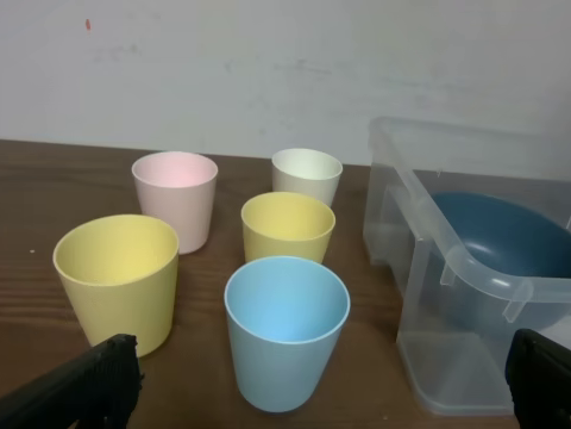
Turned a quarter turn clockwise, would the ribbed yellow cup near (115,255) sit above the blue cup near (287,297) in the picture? Yes.
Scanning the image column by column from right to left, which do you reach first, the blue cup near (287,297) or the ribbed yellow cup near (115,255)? The blue cup.
